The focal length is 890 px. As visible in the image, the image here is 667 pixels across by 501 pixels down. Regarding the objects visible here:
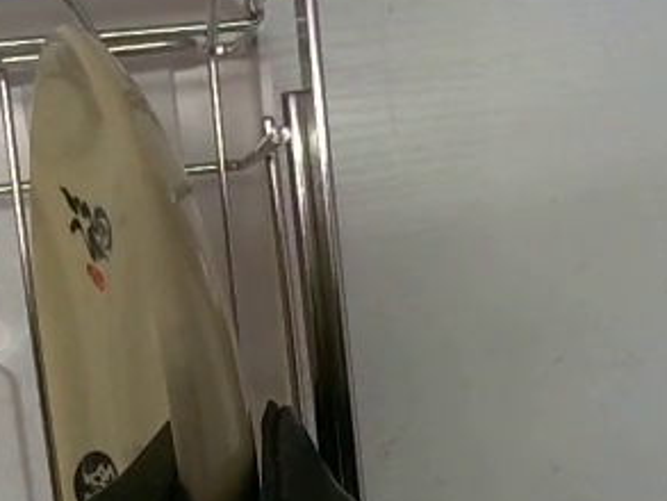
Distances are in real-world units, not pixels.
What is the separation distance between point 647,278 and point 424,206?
78mm

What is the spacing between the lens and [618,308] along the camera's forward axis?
29.4 cm

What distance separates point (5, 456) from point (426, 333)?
0.135 meters

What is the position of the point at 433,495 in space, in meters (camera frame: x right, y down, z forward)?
(0.032, 0.080, 0.287)

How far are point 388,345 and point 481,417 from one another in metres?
0.040

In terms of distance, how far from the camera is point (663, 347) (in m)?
0.297

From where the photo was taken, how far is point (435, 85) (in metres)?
0.281

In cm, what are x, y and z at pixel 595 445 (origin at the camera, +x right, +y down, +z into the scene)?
(8.6, 6.5, 29.5)

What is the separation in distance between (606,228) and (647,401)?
2.33 inches

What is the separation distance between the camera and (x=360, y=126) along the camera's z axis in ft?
0.913

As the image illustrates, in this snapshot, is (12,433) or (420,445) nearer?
(12,433)

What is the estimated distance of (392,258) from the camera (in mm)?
281

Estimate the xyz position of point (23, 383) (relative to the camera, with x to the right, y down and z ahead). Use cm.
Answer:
(-9.2, 4.0, 25.8)

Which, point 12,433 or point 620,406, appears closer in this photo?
point 12,433

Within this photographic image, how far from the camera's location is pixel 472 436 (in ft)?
0.947

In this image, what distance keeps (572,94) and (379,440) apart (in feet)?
0.407

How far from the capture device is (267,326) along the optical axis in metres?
0.269

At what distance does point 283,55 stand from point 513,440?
14.2cm

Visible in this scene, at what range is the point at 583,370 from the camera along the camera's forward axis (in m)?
0.293

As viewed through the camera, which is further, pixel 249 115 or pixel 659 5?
pixel 659 5

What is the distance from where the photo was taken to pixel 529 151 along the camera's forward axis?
28.6cm
